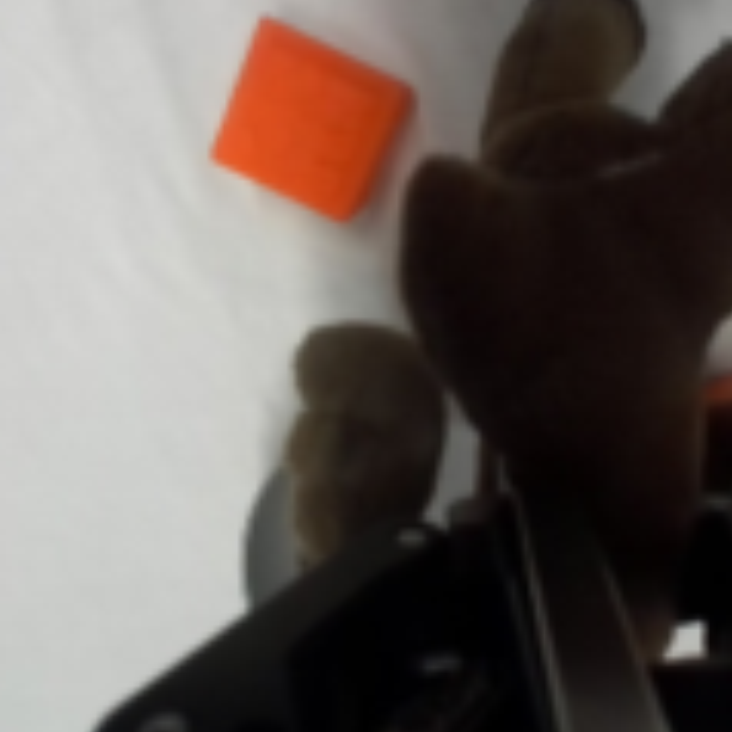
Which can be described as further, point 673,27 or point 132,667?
point 132,667

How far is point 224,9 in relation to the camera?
1.018 feet

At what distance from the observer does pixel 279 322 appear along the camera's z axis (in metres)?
0.346

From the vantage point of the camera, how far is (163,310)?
0.352 m

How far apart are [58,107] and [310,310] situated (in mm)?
138

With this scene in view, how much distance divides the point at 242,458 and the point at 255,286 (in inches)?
3.40

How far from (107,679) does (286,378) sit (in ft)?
0.683

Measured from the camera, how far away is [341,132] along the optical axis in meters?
0.271

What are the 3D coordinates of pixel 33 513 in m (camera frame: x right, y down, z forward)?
(-0.169, 0.076, 0.394)

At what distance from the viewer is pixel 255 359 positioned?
1.158ft

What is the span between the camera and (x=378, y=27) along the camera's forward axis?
0.304 metres

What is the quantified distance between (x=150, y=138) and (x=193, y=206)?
3.3 cm

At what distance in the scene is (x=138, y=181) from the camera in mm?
336

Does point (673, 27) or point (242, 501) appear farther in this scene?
point (242, 501)

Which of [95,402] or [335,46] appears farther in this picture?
[95,402]

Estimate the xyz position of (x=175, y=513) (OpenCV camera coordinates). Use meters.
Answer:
(-0.095, 0.075, 0.383)

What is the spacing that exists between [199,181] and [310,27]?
80mm

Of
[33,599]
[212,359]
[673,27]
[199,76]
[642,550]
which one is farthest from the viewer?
[33,599]

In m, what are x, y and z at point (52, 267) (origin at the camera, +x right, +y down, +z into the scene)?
(-0.143, -0.045, 0.354)

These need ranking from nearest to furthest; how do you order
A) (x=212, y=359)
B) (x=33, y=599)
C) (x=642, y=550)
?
(x=642, y=550)
(x=212, y=359)
(x=33, y=599)

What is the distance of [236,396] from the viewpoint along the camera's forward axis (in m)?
0.360

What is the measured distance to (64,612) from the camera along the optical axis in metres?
0.410

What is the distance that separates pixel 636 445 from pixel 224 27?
26.8cm
